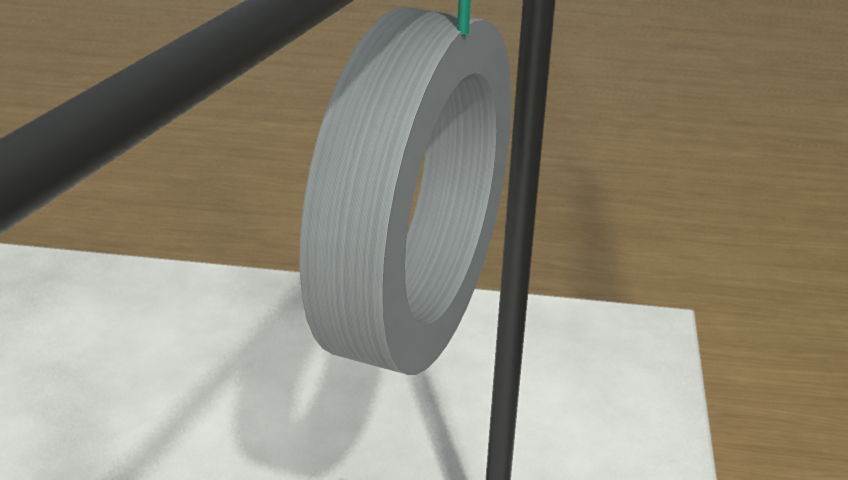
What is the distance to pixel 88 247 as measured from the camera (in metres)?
2.372

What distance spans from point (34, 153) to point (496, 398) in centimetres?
32.0

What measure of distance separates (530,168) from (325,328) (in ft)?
0.385

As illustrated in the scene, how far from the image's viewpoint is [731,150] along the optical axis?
112.81 inches

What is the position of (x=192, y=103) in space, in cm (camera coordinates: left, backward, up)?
(3.7, -18.3, 2.2)

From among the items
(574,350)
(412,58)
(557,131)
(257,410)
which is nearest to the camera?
(412,58)

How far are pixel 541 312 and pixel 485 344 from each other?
4.9 centimetres

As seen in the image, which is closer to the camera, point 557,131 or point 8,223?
point 8,223

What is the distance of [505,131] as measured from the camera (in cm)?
37.5

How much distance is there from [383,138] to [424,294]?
0.085m

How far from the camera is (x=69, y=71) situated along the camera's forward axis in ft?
10.396

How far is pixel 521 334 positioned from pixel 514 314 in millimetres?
11

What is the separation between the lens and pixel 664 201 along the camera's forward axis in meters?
2.623

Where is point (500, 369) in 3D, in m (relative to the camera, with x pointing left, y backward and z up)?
(-0.030, -0.445, -0.051)

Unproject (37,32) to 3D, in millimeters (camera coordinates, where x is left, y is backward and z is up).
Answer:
(1162, -3416, 624)

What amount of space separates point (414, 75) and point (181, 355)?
38.6cm

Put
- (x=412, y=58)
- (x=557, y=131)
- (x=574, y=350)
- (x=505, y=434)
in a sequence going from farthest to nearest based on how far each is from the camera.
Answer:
(x=557, y=131)
(x=574, y=350)
(x=505, y=434)
(x=412, y=58)

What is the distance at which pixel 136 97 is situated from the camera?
17.0cm

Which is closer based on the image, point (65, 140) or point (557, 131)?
point (65, 140)

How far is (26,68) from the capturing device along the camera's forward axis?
10.425ft

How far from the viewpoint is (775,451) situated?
1.886 metres

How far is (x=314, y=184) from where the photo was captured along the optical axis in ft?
0.964
